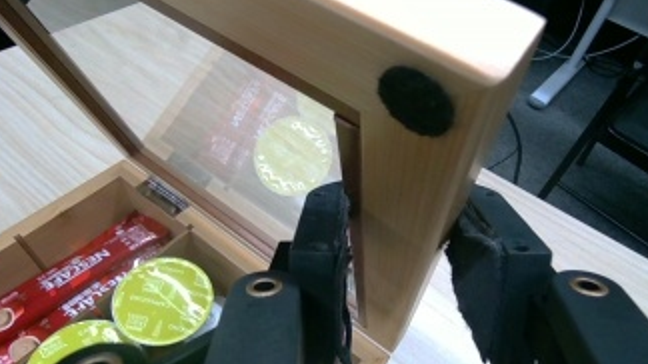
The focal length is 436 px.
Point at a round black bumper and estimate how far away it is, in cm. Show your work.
Location: (417, 100)
Opposite edges: (386, 69), (446, 130)
Size in pixels = sqrt((446 - 386)^2 + (130 - 69)^2) = 86 px
Actual size: about 1.2 cm
Depth = focal length * actual size / size in pixels = 436 * 1.2 / 86 = 6.1 cm
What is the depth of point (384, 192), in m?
0.083
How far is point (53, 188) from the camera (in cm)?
37.0
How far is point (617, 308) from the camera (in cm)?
6.5
